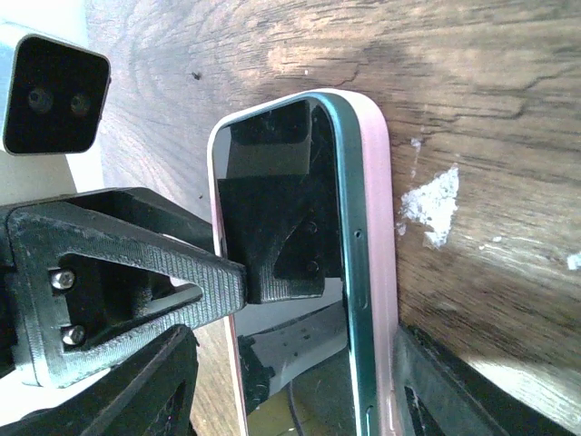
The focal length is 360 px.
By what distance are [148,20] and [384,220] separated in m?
0.231

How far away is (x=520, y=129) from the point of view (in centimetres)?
6.7

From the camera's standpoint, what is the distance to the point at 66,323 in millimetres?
126

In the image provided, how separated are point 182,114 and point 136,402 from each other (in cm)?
17.8

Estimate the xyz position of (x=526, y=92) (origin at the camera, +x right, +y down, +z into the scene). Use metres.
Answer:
(0.044, -0.023, 0.065)

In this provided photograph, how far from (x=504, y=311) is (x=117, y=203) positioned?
153 mm

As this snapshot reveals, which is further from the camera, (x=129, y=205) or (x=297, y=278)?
(x=129, y=205)

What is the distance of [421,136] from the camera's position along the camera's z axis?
0.084 metres

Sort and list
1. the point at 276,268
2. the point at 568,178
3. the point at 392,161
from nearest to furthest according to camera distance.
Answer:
1. the point at 568,178
2. the point at 392,161
3. the point at 276,268

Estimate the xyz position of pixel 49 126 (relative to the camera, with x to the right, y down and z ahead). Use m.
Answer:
(-0.089, -0.034, 0.131)

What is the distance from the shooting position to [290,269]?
10.8cm

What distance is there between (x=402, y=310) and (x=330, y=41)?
0.079 meters

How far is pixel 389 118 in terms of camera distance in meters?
0.091

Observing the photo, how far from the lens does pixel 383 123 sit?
0.292ft

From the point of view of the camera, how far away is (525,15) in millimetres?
63

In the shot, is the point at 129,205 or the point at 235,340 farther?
the point at 129,205

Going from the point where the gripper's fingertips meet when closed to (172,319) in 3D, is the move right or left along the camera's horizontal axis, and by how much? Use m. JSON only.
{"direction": "left", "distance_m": 0.043}

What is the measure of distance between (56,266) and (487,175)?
0.433 feet

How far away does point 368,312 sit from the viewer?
0.090m

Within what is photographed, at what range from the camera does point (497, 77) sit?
6.9 cm

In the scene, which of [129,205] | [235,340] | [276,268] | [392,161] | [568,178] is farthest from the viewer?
[129,205]

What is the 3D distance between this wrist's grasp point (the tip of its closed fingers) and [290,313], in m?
0.017

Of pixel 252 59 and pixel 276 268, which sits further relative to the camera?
pixel 252 59

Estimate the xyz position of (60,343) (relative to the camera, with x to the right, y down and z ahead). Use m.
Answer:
(-0.082, 0.045, 0.125)

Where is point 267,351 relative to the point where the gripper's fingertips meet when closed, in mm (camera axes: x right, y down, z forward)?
(-9, 13, 30)

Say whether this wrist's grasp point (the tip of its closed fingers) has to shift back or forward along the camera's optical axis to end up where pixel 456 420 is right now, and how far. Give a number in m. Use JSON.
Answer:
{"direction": "back", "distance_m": 0.034}

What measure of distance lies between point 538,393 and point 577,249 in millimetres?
31
